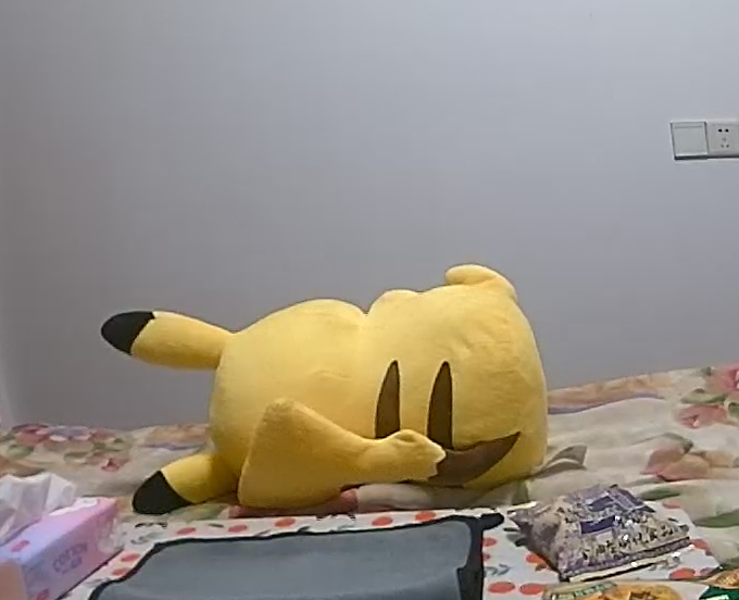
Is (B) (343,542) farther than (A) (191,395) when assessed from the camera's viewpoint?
No

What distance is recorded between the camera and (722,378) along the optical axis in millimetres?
1126

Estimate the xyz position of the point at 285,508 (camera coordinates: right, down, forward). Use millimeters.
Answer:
(-95, 227, 864)

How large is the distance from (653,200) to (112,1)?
1.535 metres

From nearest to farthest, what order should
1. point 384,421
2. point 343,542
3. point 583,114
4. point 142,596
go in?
1. point 142,596
2. point 343,542
3. point 384,421
4. point 583,114

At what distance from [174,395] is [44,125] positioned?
0.869 metres

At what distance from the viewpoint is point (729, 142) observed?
1.812 metres

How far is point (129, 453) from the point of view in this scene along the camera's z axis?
120.5 cm

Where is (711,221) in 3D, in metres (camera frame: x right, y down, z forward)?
(0.823, -0.216, 1.840)

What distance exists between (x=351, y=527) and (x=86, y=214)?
165.9 cm

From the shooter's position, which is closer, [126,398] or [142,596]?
[142,596]

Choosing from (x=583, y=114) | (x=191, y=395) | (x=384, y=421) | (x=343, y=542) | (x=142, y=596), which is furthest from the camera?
(x=191, y=395)

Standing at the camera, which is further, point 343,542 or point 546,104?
point 546,104

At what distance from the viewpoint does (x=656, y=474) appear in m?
0.845

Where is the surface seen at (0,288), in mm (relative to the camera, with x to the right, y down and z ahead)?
(-1096, -70, 2227)

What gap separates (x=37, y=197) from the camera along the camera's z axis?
217.2 cm

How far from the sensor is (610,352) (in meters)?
1.919

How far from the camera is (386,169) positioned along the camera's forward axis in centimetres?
198.4

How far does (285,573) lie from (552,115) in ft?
4.987

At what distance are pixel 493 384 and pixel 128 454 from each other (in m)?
0.628

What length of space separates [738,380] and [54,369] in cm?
184.1

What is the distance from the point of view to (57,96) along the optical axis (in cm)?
213.2

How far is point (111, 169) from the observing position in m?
2.120
